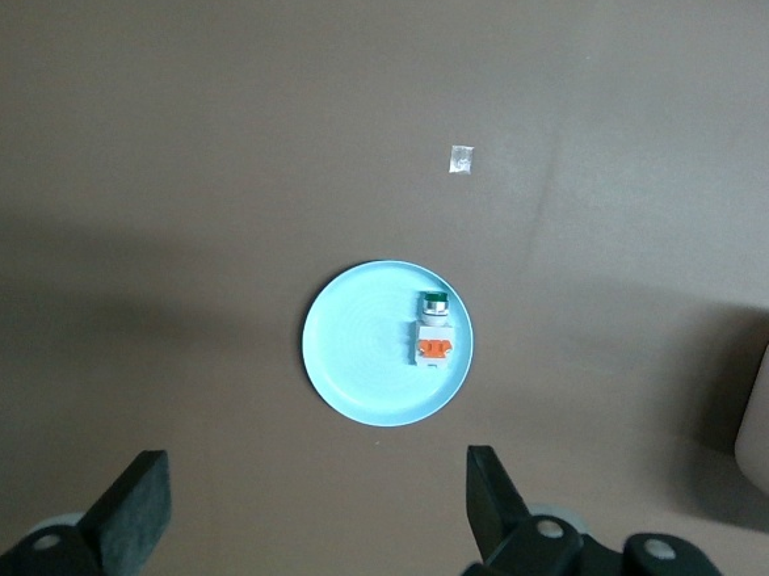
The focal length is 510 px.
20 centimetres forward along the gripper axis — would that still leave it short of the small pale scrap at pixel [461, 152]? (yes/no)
yes

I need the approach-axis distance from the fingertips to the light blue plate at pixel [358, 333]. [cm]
about 39.5 centimetres

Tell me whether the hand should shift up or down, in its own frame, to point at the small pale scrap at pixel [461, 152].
up

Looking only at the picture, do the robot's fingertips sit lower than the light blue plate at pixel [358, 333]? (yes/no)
yes

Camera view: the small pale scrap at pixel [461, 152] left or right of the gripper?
right

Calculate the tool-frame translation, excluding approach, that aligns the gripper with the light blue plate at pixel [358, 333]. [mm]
right by 16 millimetres and down by 47 millimetres

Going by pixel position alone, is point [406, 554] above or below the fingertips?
below

